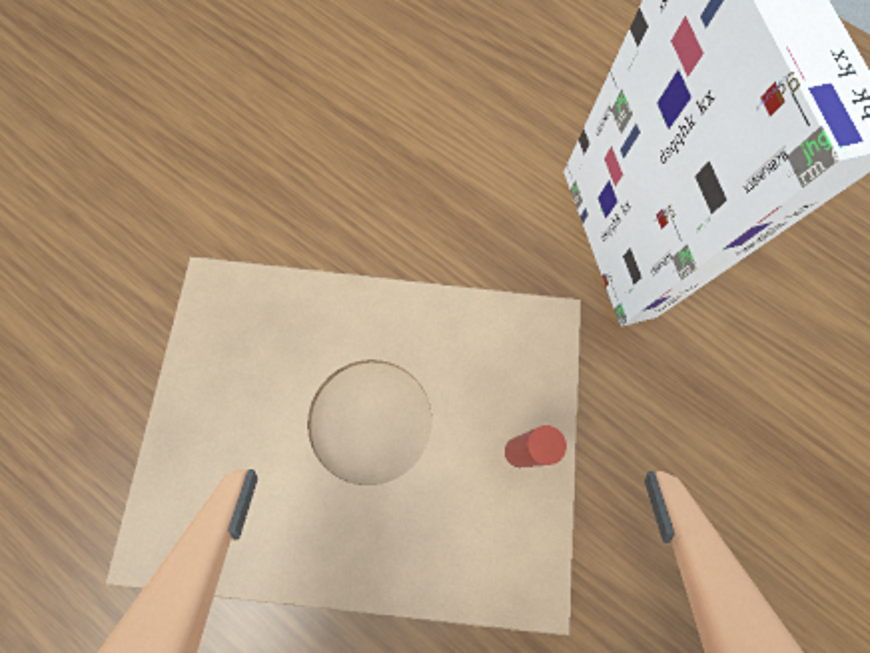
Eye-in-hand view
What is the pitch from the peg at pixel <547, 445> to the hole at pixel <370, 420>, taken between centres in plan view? Approximately 5.9cm
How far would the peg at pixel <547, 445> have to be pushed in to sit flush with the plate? Approximately 5.0cm
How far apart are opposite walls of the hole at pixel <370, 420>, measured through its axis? Approximately 4.8cm
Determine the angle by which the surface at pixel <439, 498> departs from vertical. Approximately 90 deg
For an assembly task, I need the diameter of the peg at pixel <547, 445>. Approximately 1.2cm
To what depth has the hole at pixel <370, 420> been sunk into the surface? Approximately 0.6cm
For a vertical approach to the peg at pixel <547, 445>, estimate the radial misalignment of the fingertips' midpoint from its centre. Approximately 3.2cm
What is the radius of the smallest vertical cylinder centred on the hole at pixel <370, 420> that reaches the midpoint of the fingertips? Approximately 3.4cm
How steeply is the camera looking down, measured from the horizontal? Approximately 75 deg
